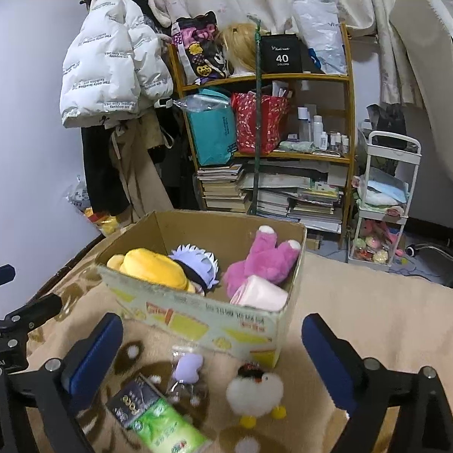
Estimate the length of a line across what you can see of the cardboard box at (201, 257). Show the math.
Real size: about 17.7 cm
Opposite edges: (180, 336), (214, 212)
Size in pixels = sqrt((214 - 180)^2 + (336 - 212)^2) = 129 px
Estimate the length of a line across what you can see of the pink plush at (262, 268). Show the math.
Real size: about 5.3 cm
Opposite edges: (247, 257), (280, 282)
Size in pixels = sqrt((280 - 247)^2 + (282 - 257)^2) = 41 px
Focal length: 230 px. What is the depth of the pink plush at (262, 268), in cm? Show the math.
Distance = focal length * real size / size in pixels = 230 * 5.3 / 41 = 29.7 cm
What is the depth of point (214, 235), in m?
0.349
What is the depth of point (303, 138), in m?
0.840
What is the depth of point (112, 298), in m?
0.377
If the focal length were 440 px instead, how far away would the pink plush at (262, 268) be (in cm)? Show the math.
Distance = focal length * real size / size in pixels = 440 * 5.3 / 41 = 56.9 cm
